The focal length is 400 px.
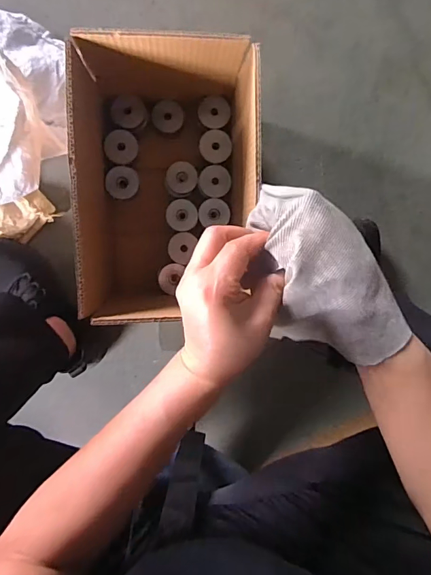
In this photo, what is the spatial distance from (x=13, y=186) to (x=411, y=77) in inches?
26.52

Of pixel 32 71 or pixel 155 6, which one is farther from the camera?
pixel 155 6

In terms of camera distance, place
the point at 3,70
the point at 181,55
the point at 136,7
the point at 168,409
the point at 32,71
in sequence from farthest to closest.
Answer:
1. the point at 136,7
2. the point at 32,71
3. the point at 181,55
4. the point at 3,70
5. the point at 168,409

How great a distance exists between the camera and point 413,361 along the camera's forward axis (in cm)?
27.2

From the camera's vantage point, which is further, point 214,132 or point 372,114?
point 372,114

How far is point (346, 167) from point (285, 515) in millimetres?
554

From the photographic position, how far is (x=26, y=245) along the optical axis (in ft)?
2.117

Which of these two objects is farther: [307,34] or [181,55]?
[307,34]

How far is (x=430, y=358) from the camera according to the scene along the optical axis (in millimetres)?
277

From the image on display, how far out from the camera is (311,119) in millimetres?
676

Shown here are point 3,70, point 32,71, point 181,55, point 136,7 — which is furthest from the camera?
point 136,7

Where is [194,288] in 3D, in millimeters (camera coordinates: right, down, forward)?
(-14, 0, 262)

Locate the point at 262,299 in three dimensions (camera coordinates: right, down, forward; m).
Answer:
(0.033, 0.008, 0.280)

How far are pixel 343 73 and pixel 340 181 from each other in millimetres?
183

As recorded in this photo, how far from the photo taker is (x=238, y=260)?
0.878 feet

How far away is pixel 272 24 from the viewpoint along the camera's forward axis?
26.42 inches

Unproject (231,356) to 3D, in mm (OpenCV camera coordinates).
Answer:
(11, 47, 280)

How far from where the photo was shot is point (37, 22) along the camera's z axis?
1.968 ft

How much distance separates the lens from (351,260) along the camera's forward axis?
0.262m

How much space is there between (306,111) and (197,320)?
1.769ft

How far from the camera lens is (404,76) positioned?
0.696m

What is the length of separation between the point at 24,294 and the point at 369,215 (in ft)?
1.920

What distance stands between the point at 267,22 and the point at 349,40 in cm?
14.4
